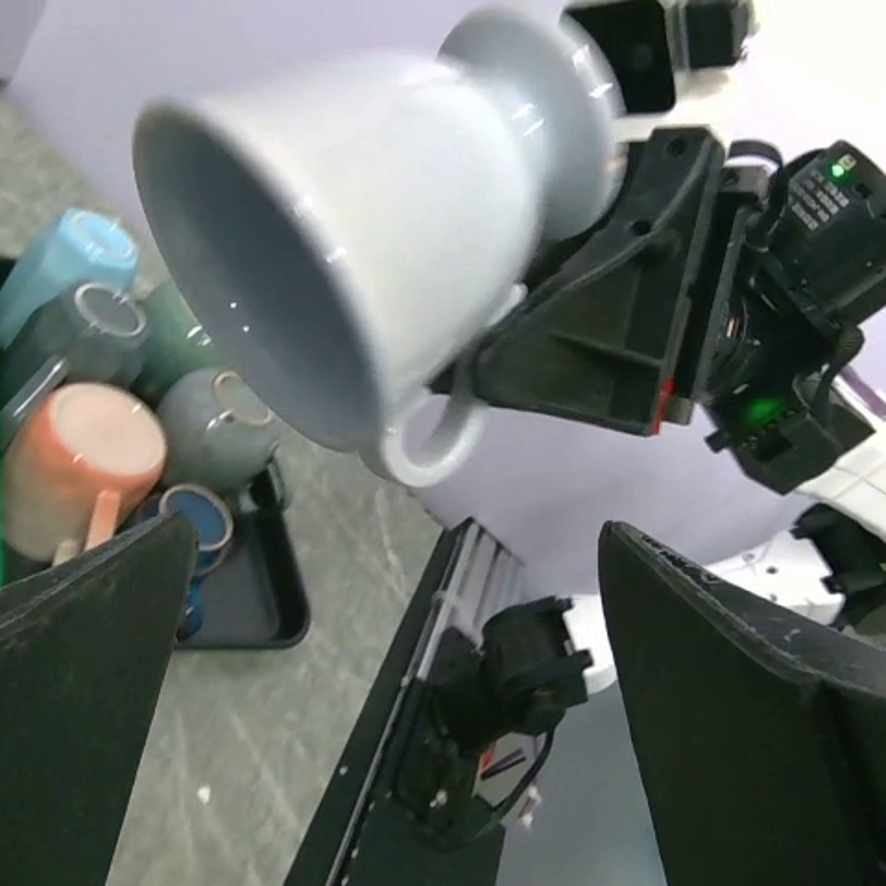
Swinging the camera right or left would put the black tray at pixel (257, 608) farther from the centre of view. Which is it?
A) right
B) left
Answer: A)
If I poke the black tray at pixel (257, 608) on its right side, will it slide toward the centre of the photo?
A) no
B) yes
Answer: A)
